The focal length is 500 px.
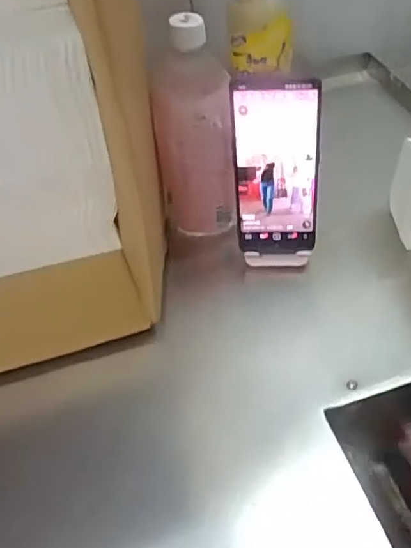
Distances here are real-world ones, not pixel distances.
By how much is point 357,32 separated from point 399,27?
73mm

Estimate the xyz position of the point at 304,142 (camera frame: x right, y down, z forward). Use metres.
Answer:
(0.090, -0.114, 0.438)

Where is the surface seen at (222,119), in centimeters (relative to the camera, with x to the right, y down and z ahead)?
(1.8, -13.6, 45.6)

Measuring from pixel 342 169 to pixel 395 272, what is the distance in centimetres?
15.4

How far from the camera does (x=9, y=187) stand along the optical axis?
499mm

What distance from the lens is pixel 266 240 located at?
49.4cm

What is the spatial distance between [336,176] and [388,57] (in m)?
0.317

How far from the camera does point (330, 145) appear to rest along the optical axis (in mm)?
609

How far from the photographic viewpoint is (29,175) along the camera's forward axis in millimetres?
501

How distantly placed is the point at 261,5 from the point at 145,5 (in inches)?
7.89

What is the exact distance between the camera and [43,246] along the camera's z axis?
1.756 ft

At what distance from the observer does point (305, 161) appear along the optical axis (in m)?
0.446

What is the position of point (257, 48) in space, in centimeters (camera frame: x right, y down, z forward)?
(5.6, -22.3, 51.2)

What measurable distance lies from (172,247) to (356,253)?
0.203m

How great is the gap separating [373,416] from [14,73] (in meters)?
0.463

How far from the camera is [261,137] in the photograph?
0.443m

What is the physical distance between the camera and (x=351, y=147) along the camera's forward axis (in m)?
0.607

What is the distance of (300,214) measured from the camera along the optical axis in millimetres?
474
